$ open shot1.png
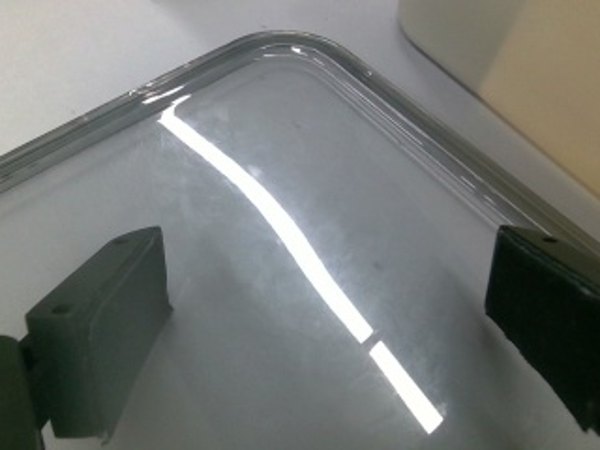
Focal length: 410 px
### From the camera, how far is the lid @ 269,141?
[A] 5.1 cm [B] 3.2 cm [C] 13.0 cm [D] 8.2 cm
[C] 13.0 cm

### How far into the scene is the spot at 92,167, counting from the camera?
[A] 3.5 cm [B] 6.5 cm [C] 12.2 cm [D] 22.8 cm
[C] 12.2 cm

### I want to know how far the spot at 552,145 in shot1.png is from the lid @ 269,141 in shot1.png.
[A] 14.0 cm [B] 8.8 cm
[B] 8.8 cm

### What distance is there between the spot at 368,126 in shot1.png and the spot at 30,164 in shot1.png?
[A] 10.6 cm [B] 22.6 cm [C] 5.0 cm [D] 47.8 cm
[A] 10.6 cm

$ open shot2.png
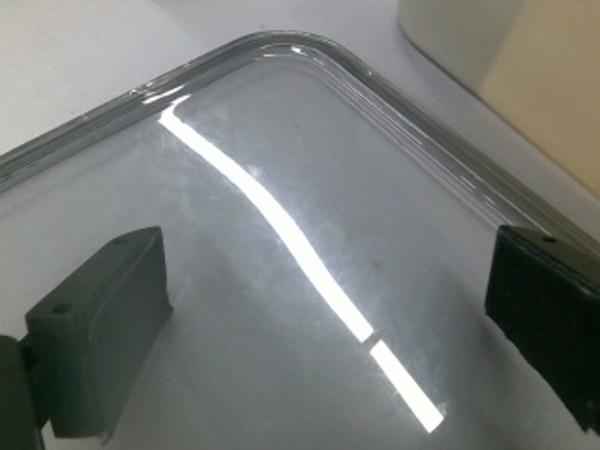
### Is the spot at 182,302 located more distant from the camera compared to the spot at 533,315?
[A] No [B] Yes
[B] Yes

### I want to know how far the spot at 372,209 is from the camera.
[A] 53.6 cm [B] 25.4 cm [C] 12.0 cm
[C] 12.0 cm

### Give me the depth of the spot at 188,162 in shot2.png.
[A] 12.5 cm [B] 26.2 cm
[A] 12.5 cm

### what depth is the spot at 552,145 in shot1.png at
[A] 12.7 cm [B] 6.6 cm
[A] 12.7 cm

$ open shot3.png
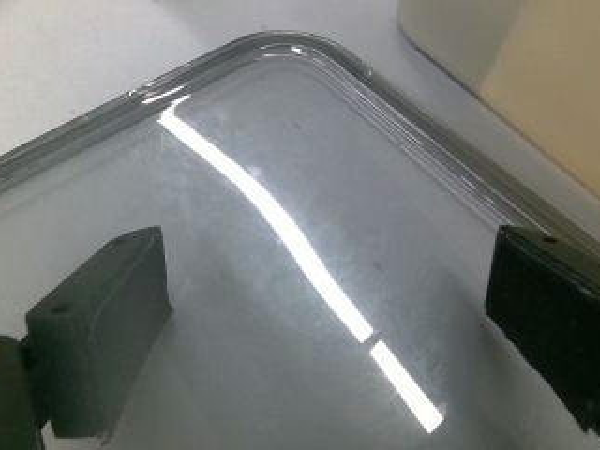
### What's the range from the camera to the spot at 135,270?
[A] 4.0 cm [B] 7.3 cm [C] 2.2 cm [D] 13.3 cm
[B] 7.3 cm

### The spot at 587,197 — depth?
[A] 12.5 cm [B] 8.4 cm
[A] 12.5 cm

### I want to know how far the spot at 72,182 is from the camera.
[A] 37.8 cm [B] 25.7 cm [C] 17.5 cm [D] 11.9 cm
[D] 11.9 cm

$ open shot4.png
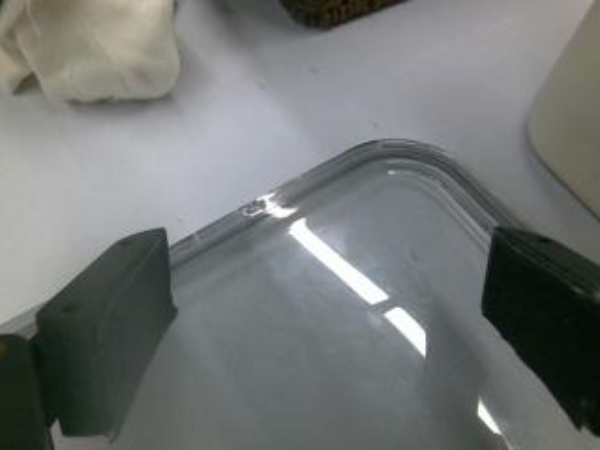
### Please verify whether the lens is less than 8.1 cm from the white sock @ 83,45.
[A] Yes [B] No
[B] No

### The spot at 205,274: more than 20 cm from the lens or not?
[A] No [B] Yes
[A] No

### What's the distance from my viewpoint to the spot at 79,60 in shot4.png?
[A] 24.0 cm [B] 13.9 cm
[B] 13.9 cm

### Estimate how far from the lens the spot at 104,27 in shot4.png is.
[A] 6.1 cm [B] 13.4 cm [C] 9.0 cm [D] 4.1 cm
[B] 13.4 cm

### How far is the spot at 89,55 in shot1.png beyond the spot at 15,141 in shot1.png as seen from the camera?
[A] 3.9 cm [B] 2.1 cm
[B] 2.1 cm

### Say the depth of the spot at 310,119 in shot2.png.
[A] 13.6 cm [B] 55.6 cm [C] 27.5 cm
[A] 13.6 cm

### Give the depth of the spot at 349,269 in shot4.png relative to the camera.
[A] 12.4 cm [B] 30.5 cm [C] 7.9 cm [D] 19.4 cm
[A] 12.4 cm

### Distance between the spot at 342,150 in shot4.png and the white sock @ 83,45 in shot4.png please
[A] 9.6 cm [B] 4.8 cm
[A] 9.6 cm

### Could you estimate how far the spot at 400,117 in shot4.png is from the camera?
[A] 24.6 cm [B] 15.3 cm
[B] 15.3 cm

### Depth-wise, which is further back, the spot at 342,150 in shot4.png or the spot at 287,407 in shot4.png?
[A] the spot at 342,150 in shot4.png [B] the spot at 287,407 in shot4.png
[A] the spot at 342,150 in shot4.png

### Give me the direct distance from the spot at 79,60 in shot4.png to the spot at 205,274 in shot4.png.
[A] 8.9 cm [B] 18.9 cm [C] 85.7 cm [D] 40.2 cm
[A] 8.9 cm

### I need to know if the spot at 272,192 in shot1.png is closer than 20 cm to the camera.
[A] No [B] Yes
[B] Yes

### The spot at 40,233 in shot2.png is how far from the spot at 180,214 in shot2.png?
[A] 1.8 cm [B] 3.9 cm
[B] 3.9 cm

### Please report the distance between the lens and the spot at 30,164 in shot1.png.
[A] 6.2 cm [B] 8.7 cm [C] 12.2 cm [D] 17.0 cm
[C] 12.2 cm

